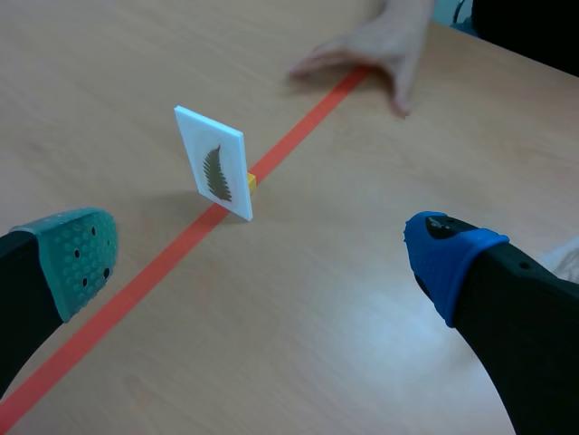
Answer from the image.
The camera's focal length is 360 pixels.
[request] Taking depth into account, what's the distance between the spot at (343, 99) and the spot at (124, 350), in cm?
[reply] about 36.2 cm
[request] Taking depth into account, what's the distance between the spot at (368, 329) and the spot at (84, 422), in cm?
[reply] about 23.1 cm
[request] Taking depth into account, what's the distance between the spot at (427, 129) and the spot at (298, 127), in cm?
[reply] about 15.6 cm
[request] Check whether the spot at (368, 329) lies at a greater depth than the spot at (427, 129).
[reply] no
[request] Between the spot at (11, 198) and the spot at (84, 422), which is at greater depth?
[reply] the spot at (11, 198)
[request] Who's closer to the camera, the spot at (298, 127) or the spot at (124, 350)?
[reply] the spot at (124, 350)
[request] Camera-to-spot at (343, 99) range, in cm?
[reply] about 44.6 cm
